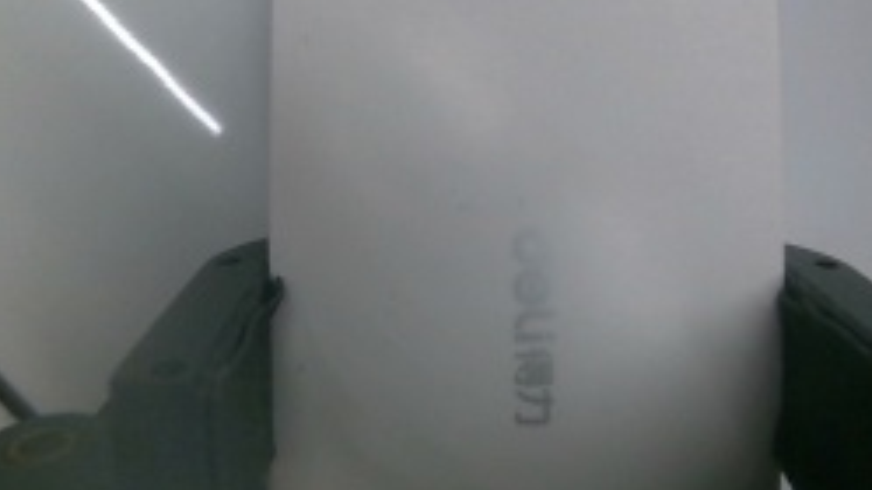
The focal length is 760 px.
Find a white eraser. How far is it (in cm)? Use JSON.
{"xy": [527, 225], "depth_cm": 8.6}
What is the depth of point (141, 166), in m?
0.113
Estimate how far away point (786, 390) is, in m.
0.088
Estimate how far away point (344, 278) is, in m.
0.087
